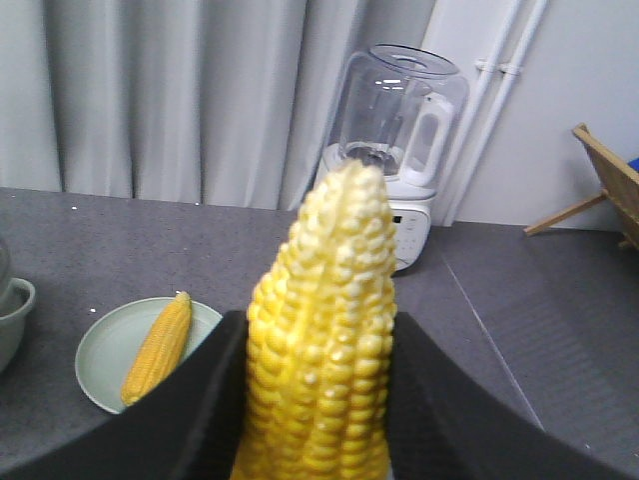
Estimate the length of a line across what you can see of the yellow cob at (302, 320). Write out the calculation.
Actual span ≈ 3.2 cm
Endpoints: (249, 318), (392, 325)
Apparent span = sqrt((392 - 249)^2 + (325 - 318)^2) = 143 px
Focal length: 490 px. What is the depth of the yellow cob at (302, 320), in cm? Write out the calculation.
Depth = focal length * actual span / apparent span = 490 * 3.2 / 143 = 11.0 cm
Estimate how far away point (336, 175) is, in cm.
10.9
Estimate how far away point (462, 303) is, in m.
0.868
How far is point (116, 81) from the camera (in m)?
0.817
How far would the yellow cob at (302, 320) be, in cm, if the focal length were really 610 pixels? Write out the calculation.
Depth = focal length * actual span / apparent span = 610 * 3.2 / 143 = 13.7 cm
